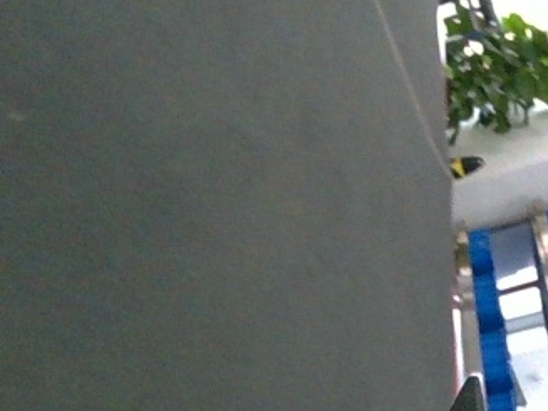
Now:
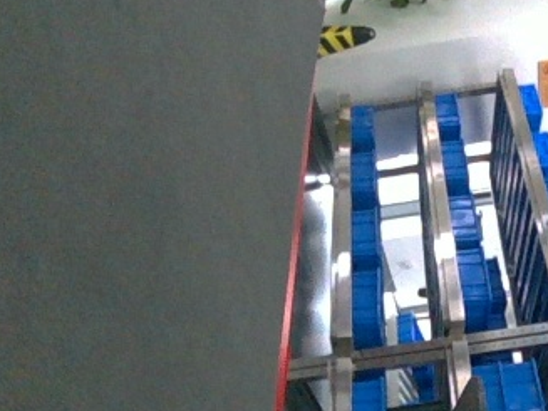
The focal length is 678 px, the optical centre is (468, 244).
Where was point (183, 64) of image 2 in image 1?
[354, 285]
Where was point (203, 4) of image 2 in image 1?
[362, 223]
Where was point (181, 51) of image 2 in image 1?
[352, 274]
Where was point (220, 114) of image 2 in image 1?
[383, 317]
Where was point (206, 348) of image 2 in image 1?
out of view
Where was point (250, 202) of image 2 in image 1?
[413, 387]
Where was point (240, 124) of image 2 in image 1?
[398, 318]
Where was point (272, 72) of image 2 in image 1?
[415, 257]
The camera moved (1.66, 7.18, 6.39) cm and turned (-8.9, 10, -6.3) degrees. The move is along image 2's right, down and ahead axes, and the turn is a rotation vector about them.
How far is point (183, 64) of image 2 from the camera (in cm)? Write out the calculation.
Match in image 1: (354, 285)
Lens distortion: small
Corrected for the turn = (354, 285) rotated by (8.9, -10, 6.3) degrees = (228, 159)
Parallax in y = 159 - 64 = 95 px
Pixels from centre = 159 - 244 = -85 px
Depth = (focal length * move down - pixels from centre * move ahead) / parallax = (678 * 7.18 - (-85) * 6.39) / 95 = (4868.04 - (-543.15)) / 95 = 5411.19 / 95 = 57.0 cm
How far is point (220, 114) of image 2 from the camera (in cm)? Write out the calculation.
Match in image 1: (383, 317)
Lens distortion: small
Corrected for the turn = (383, 317) rotated by (8.9, -10, 6.3) degrees = (257, 195)
Parallax in y = 195 - 114 = 81 px
Pixels from centre = 195 - 244 = -49 px
Depth = (focal length * move down - pixels from centre * move ahead) / parallax = (678 * 7.18 - (-49) * 6.39) / 81 = (4868.04 - (-313.11)) / 81 = 5181.15 / 81 = 64.0 cm
